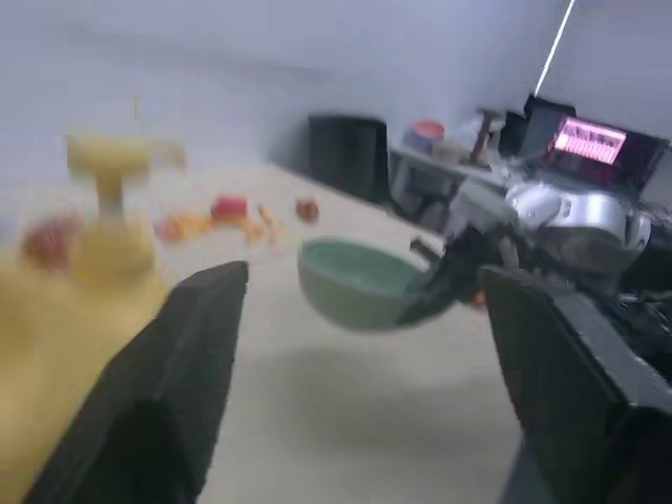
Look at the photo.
Input: distance from camera to the surface at (258,240)? Measure in inches. A rough figure will do. Tell me briefly.
Output: I'd estimate 24 inches.
Input: distance from camera to the surface at (475,152)? Measure in inches. A rough figure will do. Tell me briefly.
Output: I'd estimate 58 inches.
Input: distance from camera to the surface at (184,214)? Measure in inches. A rough figure will do. Tell me briefly.
Output: I'd estimate 25 inches.
Input: distance from camera to the surface at (174,242)? Measure in inches. A rough figure will do. Tell me briefly.
Output: I'd estimate 22 inches.
Input: distance from camera to the surface at (555,200)? Measure in inches. A rough figure will do. Tell me briefly.
Output: I'd estimate 14 inches.
Input: In three-dimensional space, how far apart are the surface at (258,240) and the surface at (174,242)? Measure in inches. A rough figure will do. Tell me briefly.
Output: Looks like 5 inches.
Input: If you measured straight from the surface at (475,152) to the surface at (615,354) with a ruler, what would you get? Measure in inches. A rough figure will do. Tell me briefly.
Output: About 60 inches, straight-line.
Input: Length of the straight line joining the surface at (184,214) and the surface at (611,377)? Measure in inches. A rough figure will do. Tell me briefly.
Output: Estimated: 25 inches.
